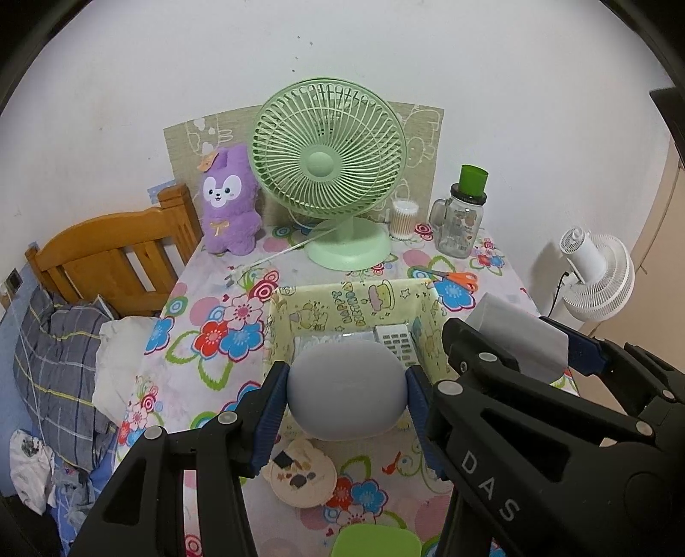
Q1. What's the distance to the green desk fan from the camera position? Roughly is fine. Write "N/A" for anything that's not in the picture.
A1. 304 mm.

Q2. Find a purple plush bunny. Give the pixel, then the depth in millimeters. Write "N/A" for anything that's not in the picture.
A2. (230, 201), 448 mm

